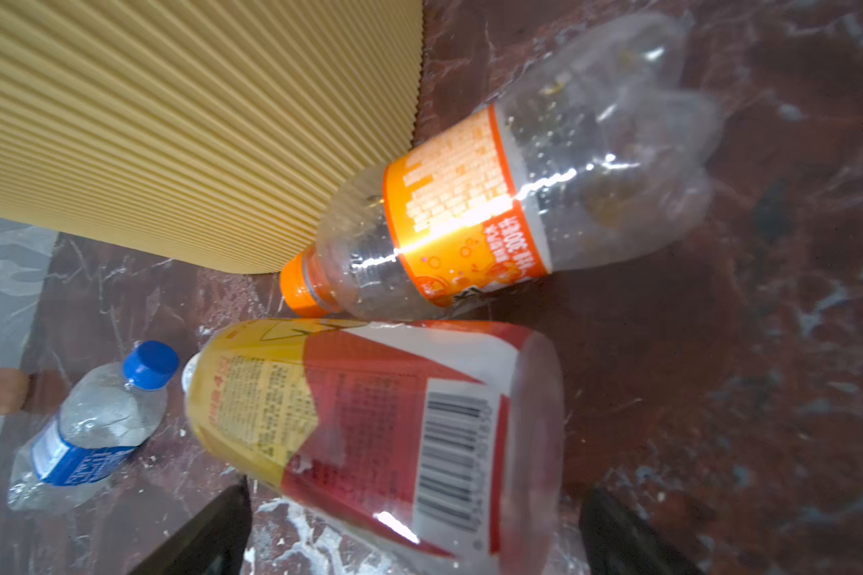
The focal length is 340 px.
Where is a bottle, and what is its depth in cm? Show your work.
Position in the image: (107, 417)
Opposite edges: (23, 509), (169, 347)
Size in the image = sqrt((169 - 23)^2 + (509 - 347)^2) = 218 px
Actual size ≈ 15.5 cm
Distance from the camera = focal length * actual size / size in the image = 340 * 15.5 / 218 = 24.2 cm
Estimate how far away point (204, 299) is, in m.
0.275
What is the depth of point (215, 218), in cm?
15.0
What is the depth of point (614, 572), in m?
0.081
